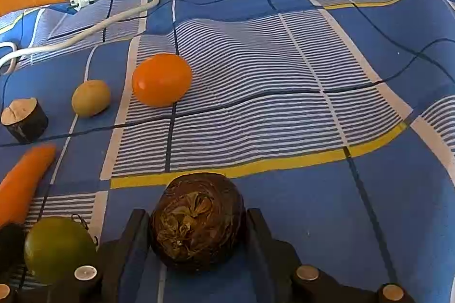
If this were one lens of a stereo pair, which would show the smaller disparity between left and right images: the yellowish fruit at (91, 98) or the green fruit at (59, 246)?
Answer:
The yellowish fruit
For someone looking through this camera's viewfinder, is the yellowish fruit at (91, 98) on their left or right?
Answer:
Left
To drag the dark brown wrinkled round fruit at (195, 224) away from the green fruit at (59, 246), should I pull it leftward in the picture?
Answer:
No
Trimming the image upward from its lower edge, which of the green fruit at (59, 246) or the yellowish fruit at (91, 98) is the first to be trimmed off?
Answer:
The green fruit
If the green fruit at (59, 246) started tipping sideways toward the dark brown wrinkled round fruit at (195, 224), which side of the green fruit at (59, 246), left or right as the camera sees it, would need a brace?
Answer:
Right
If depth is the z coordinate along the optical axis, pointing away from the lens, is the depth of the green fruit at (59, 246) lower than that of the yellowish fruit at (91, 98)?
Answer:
Yes
